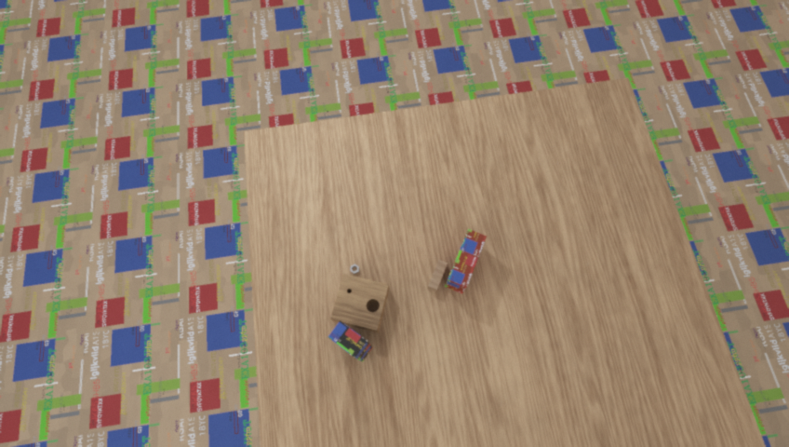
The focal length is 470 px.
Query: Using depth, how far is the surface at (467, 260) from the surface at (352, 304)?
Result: 22.3cm.
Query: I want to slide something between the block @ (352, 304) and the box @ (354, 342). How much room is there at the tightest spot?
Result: 0.7cm.
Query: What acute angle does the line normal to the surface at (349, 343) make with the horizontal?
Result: 90°.
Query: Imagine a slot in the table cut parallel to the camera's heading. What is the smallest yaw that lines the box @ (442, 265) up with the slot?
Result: 25°.
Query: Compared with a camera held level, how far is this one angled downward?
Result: 71°.
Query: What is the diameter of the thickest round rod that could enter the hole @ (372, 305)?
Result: 2.4cm.
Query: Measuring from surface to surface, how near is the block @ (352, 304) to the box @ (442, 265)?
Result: 7.3cm.
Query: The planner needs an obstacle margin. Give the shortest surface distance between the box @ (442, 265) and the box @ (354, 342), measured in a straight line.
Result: 15.1cm.
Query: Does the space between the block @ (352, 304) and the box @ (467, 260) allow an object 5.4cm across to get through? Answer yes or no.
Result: Yes.
